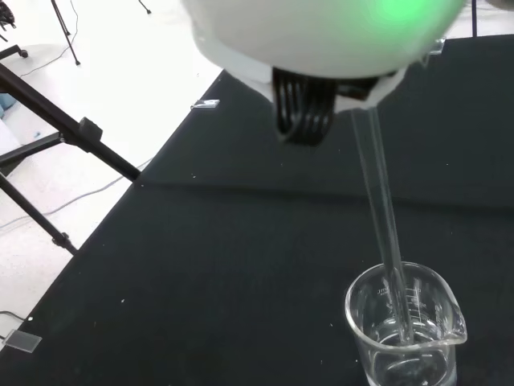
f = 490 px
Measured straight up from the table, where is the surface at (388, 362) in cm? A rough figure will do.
7

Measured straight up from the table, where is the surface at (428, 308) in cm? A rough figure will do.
7

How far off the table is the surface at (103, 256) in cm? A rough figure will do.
0

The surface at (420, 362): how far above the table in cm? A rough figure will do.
5

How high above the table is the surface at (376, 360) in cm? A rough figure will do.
7

